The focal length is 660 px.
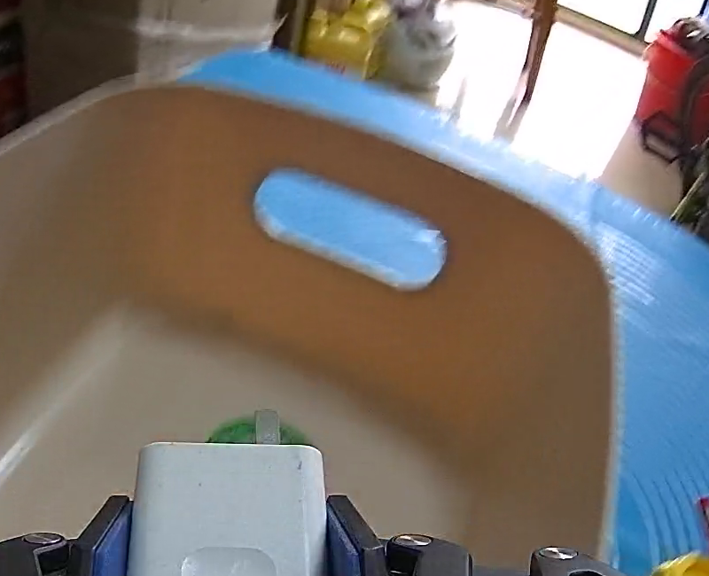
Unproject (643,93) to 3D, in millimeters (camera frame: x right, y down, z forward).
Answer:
(984, -658, 2008)

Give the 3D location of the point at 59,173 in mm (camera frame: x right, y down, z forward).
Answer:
(-107, -45, 225)

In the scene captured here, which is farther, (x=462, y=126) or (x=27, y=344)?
(x=462, y=126)

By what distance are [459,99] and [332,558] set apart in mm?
1788

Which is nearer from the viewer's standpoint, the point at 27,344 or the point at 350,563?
the point at 350,563

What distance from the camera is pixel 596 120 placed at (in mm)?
1976

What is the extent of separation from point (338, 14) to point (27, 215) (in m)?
1.47

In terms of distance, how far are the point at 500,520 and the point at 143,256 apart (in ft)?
0.62

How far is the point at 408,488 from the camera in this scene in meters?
0.27

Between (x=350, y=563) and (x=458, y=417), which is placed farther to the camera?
(x=458, y=417)

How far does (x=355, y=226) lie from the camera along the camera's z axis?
1.342 feet

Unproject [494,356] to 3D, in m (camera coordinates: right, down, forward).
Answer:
(0.057, 0.027, 0.264)

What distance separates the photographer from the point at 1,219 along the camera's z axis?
0.20 m

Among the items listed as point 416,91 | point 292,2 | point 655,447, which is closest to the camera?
point 655,447

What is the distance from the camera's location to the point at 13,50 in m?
0.95

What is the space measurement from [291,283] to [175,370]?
6.5 cm

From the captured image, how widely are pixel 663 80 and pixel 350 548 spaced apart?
212.8 cm

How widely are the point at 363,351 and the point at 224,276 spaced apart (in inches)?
2.80

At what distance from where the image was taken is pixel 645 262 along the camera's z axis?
1.523 ft

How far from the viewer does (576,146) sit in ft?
5.79

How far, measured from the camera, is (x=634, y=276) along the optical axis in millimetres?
446

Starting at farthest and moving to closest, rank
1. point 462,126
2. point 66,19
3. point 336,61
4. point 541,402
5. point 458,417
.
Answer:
1. point 336,61
2. point 66,19
3. point 462,126
4. point 458,417
5. point 541,402

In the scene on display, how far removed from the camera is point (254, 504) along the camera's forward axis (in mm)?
119
